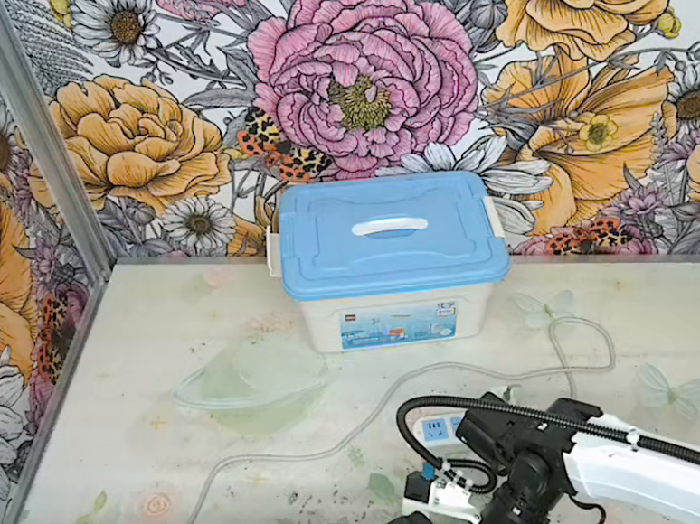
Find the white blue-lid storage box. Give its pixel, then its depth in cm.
(371, 261), 99.9 cm
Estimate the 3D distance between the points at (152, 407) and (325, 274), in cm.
34.0
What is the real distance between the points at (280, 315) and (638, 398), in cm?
59.3
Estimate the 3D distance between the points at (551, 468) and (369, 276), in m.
0.442
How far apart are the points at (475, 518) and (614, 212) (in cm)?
69.7
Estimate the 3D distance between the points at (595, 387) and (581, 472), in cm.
48.6
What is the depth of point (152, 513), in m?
0.937
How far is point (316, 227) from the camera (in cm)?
103.9
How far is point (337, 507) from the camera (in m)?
0.943
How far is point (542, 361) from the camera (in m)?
1.110
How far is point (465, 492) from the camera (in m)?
0.749
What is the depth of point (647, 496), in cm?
56.6
